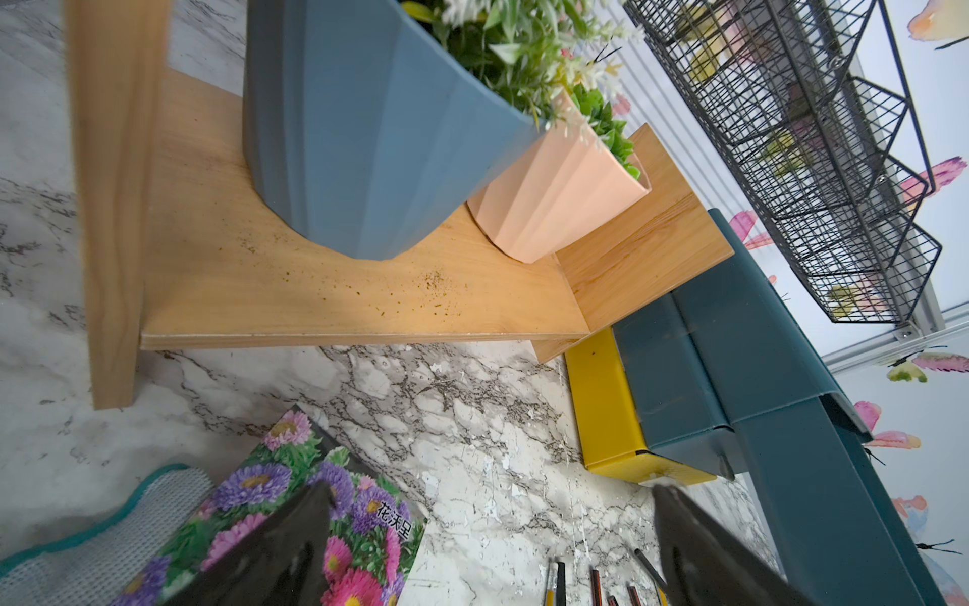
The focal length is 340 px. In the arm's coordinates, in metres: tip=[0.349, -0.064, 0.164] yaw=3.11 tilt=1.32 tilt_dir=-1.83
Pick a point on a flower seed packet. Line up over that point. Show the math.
Flower seed packet: pixel (298, 457)
Going straight down, the gripper lands at: (300, 575)
Gap right in the picture: about -0.024 m
Gap up in the picture: about 0.045 m
Picture right, in the arm's axes = (cos(yaw), sin(yaw)) = (cos(3.11), sin(3.11)) = (-1.000, 0.032)
Picture up, in the arm's axes = (-sin(yaw), cos(yaw)) = (-0.032, -1.000)
Move = gap right * picture right + gap up * picture up = -0.024 * (-1.000, 0.032) + 0.045 * (-0.032, -1.000) = (0.023, -0.046) m
Target = tip + move = (0.349, -0.064) + (0.023, -0.046) = (0.372, -0.110) m
Distance to move = sqrt(0.023^2 + (-0.046)^2) = 0.051 m
Lined up before the move (within 0.02 m)? 0.051 >= 0.02, so no
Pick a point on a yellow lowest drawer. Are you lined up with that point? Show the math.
Yellow lowest drawer: pixel (617, 455)
Going straight down, the gripper lands at: (300, 575)
Gap right in the picture: about 0.255 m
Gap up in the picture: about 0.108 m
Picture right, in the arm's axes = (cos(yaw), sin(yaw)) = (cos(3.11), sin(3.11)) = (-1.000, 0.032)
Picture up, in the arm's axes = (-sin(yaw), cos(yaw)) = (-0.032, -1.000)
Move = gap right * picture right + gap up * picture up = 0.255 * (-1.000, 0.032) + 0.108 * (-0.032, -1.000) = (-0.258, -0.100) m
Target = tip + move = (0.349, -0.064) + (-0.258, -0.100) = (0.091, -0.164) m
Distance to move = sqrt((-0.258)^2 + (-0.100)^2) = 0.277 m
Lined up (within 0.02 m)? 0.277 >= 0.02, so no
